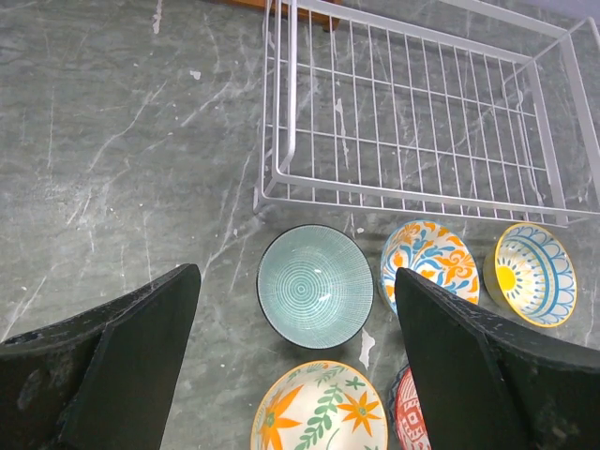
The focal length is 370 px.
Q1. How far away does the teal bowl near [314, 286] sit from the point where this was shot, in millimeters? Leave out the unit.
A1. 377

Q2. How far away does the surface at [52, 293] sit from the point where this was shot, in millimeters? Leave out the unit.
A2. 315

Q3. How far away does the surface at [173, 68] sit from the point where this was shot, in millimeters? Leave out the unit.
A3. 410

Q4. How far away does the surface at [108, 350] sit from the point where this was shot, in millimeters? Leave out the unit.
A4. 84

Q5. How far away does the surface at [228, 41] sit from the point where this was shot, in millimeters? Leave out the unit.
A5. 442

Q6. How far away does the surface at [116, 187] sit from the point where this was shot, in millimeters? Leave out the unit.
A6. 356

